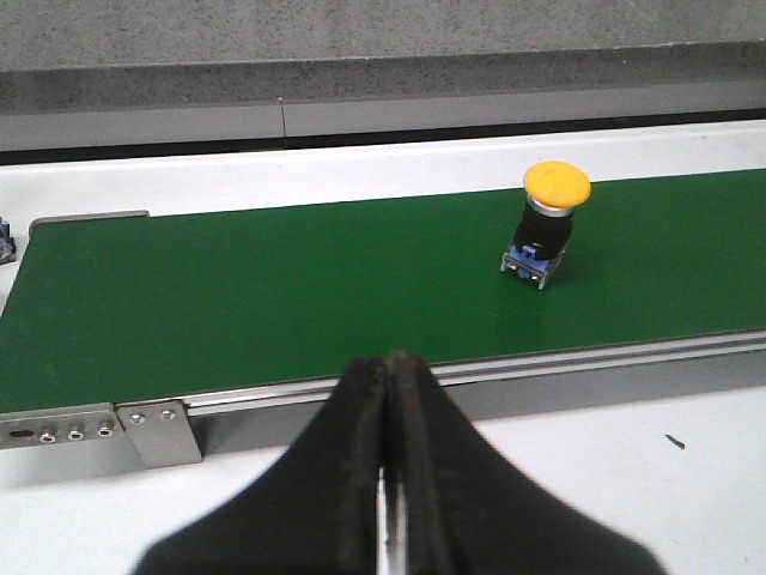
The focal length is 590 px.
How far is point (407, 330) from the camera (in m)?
0.351
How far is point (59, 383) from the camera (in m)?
0.318
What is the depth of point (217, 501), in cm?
34.5
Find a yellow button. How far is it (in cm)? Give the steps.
Location: (557, 185)
Edges: (524, 184), (590, 184)
Span in pixels = 590 - 524 = 66 px
Real span ~ 3.6 cm
Distance = focal length * real span / span in pixels = 590 * 3.6 / 66 = 32.2 cm
